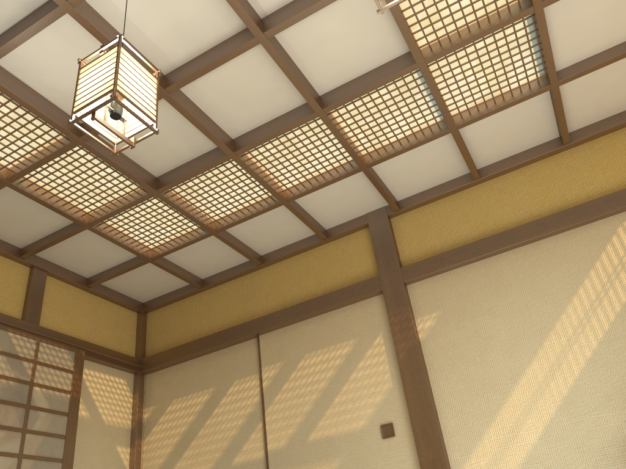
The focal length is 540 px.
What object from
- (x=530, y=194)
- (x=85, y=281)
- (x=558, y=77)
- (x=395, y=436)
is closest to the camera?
(x=558, y=77)

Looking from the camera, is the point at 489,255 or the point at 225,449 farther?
the point at 225,449

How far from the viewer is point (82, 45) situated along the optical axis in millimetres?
3126

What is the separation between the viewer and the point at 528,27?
336 centimetres

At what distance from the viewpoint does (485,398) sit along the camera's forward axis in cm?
381

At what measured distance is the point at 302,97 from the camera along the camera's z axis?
3672 millimetres

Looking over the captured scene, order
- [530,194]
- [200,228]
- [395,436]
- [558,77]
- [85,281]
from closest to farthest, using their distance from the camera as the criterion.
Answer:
[558,77], [395,436], [530,194], [200,228], [85,281]

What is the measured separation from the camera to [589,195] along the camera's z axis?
4.07 meters

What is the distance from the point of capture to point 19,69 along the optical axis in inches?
126

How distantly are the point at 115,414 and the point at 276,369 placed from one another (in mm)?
1622

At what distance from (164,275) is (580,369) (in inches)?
147

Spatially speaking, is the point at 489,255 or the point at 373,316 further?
the point at 373,316

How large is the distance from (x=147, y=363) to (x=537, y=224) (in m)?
3.85

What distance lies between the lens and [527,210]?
4.25m

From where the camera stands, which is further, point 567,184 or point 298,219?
point 298,219

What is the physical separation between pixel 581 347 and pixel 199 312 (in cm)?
346

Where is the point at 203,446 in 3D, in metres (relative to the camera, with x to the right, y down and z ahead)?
(-0.97, 1.88, 4.80)

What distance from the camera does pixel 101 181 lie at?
4.08 metres

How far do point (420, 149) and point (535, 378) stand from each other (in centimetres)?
186

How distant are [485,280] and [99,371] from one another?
356cm

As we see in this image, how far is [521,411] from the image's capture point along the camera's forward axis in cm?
366

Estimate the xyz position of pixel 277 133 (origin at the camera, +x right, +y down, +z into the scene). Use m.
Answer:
(-0.24, -0.70, 3.75)

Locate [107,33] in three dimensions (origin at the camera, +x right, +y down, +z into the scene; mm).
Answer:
(-1126, -1103, 2977)
